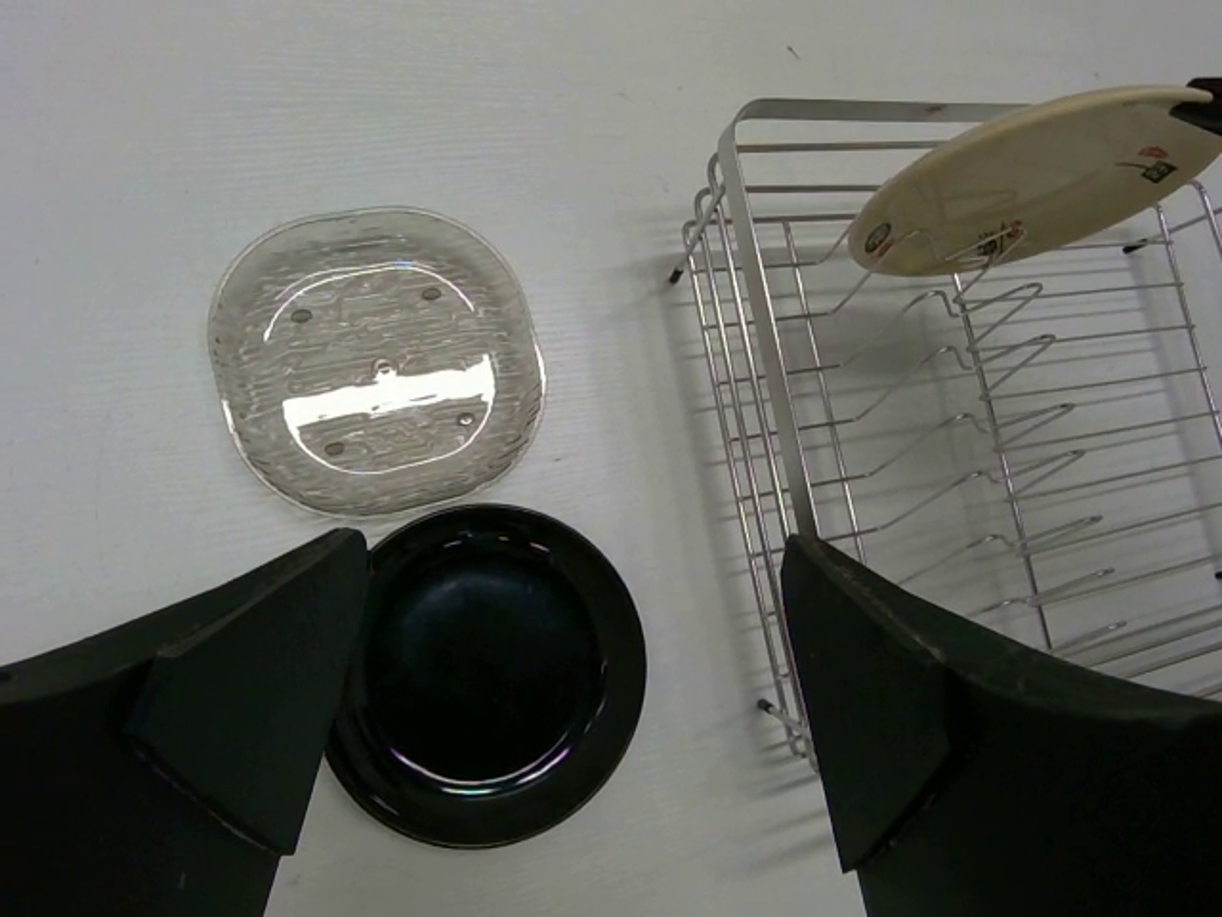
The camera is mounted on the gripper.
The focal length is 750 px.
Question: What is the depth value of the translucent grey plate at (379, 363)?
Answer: approximately 36.1 cm

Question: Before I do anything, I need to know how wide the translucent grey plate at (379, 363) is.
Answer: approximately 15.0 cm

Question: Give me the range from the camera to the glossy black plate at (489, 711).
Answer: approximately 34.1 cm

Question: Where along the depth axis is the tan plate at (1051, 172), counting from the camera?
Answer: approximately 31.8 cm

